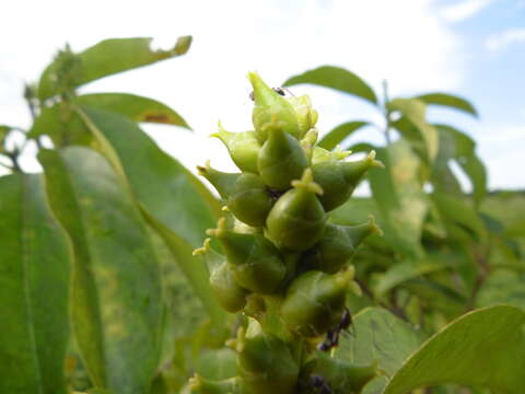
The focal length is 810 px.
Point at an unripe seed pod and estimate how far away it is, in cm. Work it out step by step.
Position in the image: (298, 216)
Edges: (287, 248), (311, 170)
Span in the image = √((311 − 287)² + (248 − 170)²) = 82 px
Actual span ≈ 1.0 cm
Distance = focal length × actual span ÷ span in the image = 810 × 1.0 ÷ 82 = 9.9 cm
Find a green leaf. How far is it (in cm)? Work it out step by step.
Position in the image: (161, 195)
Edges: (97, 109), (222, 322)
Span in the image = √((222 − 97)² + (322 − 109)²) = 247 px
Actual span ≈ 5.8 cm
Distance = focal length × actual span ÷ span in the image = 810 × 5.8 ÷ 247 = 19.0 cm
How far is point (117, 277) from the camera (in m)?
0.172
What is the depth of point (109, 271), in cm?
17.3
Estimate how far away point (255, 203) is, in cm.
10.7
